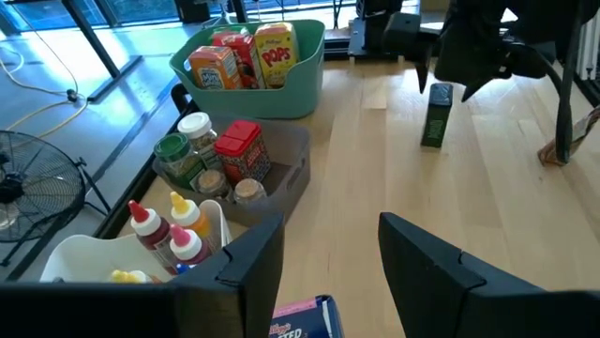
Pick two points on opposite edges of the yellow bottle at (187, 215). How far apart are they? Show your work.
Physical size ≈ 7.4 cm
Edges: (170, 198), (216, 243)
Apparent size = √((216 - 170)² + (243 - 198)²) = 64 px
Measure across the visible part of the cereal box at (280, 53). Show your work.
Physical size ≈ 7.6 cm
Edges: (260, 58), (298, 50)
Apparent size = √((298 - 260)² + (58 - 50)²) = 39 px
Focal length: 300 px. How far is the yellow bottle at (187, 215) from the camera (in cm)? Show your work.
Distance from the camera = focal length × physical size / apparent size = 300 × 7.4 / 64 = 34.7 cm
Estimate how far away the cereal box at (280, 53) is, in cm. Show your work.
Distance from the camera = focal length × physical size / apparent size = 300 × 7.6 / 39 = 58.5 cm
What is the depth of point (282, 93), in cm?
52.2
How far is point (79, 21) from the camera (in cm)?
238.6
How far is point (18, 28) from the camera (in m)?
3.61
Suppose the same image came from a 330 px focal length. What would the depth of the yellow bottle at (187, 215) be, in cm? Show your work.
Distance from the camera = focal length × physical size / apparent size = 330 × 7.4 / 64 = 38.2 cm
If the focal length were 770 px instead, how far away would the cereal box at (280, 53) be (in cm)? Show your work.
Distance from the camera = focal length × physical size / apparent size = 770 × 7.6 / 39 = 150.1 cm
